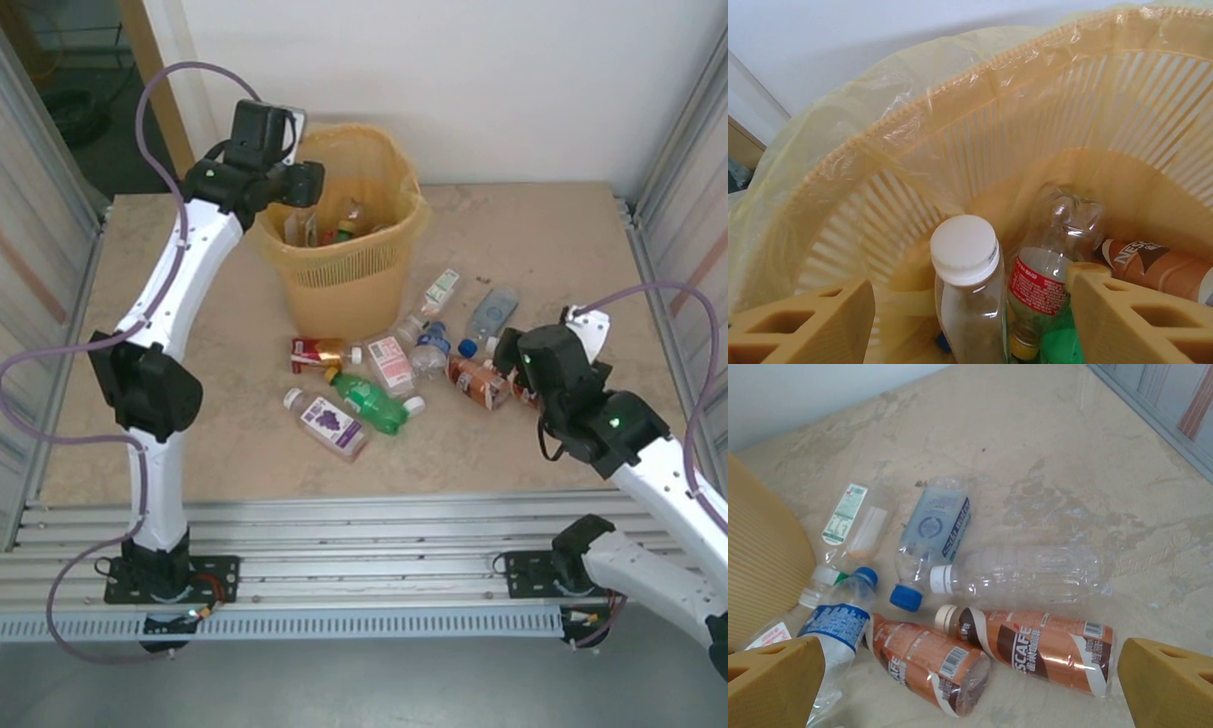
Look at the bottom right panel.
<question>Going by depth from the camera, is the spot at (1129, 509) the nearer one relative to the spot at (827, 441)? Yes or no?</question>
<answer>Yes.</answer>
<question>Any idea how far the blue-capped bottle @ (928, 542) is from the spot at (907, 607) in cm?</question>
<answer>7.1</answer>
<question>Can you tell how far the blue-capped bottle @ (928, 542) is from the camera in cm?</question>
<answer>32.0</answer>
